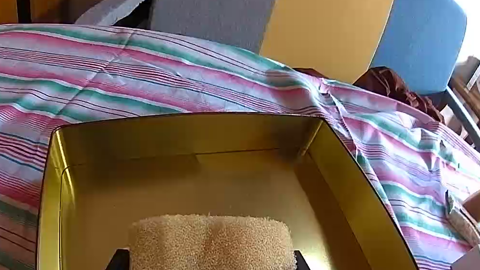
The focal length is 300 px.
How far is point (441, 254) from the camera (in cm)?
28.2
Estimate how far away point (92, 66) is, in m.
0.382
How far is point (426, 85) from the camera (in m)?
0.844
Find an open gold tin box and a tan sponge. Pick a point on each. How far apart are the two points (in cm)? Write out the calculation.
Open gold tin box: at (353, 186), depth: about 26.8 cm
Tan sponge: at (212, 263), depth: about 9.9 cm
Difference across the image: about 14.6 cm
Depth difference = 26.8 - 9.9 = 16.9 cm
Total distance = sqrt(difference across the image^2 + depth difference^2) = sqrt(14.6^2 + 16.9^2) = 22.3 cm
